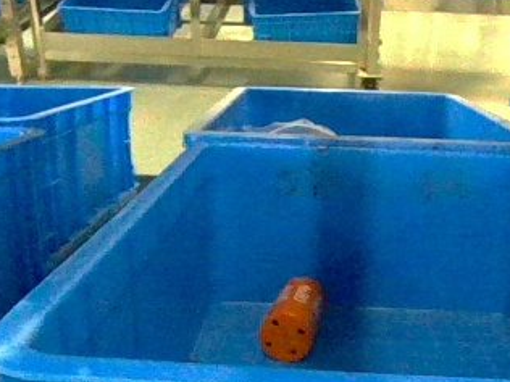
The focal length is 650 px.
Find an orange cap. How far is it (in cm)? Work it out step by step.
Pixel: (292, 319)
Edge pixels: (268, 311), (319, 328)
Size in the image = √((319 - 268)² + (328 - 311)²) = 54 px
Physical size ≈ 4.3 cm
Distance = focal length × physical size / size in the image = 650 × 4.3 / 54 = 51.8 cm
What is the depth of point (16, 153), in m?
0.569
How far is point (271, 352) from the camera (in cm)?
53.3
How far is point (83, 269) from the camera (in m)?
0.276
